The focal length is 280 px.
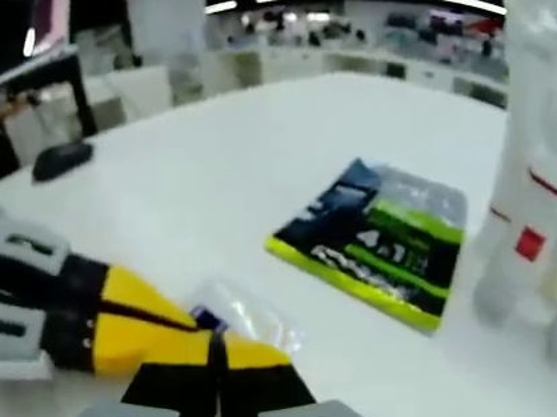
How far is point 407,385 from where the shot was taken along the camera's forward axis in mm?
106

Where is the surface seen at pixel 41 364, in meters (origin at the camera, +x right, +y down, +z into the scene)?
(-0.086, 0.061, 0.066)

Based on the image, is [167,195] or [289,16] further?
[289,16]

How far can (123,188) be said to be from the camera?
25.5 cm

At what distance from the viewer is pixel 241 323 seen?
138 millimetres

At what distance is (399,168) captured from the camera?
284 mm

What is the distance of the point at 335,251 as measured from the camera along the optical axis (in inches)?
7.08

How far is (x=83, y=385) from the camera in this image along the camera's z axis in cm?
9.5

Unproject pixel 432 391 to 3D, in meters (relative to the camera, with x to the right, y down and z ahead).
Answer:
(0.080, 0.086, 0.101)

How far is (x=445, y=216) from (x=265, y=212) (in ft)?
0.506

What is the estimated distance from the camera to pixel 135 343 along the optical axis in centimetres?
9.6

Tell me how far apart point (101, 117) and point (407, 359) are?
1.847 meters

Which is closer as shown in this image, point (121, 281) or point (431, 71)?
point (121, 281)

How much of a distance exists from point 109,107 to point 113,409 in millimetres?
1906

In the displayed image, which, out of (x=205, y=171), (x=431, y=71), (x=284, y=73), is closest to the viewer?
(x=205, y=171)

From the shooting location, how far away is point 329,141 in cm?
34.5

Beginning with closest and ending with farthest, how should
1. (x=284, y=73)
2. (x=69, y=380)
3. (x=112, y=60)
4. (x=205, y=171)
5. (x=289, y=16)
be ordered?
(x=69, y=380) → (x=205, y=171) → (x=284, y=73) → (x=112, y=60) → (x=289, y=16)

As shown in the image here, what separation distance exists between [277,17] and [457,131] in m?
4.940

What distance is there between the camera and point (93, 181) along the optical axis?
271 mm

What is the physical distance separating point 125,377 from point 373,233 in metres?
0.177

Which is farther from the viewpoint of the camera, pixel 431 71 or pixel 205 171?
pixel 431 71

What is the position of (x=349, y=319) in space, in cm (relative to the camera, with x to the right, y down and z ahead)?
(4.0, 5.8, 14.1)

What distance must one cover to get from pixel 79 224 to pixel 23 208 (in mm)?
116
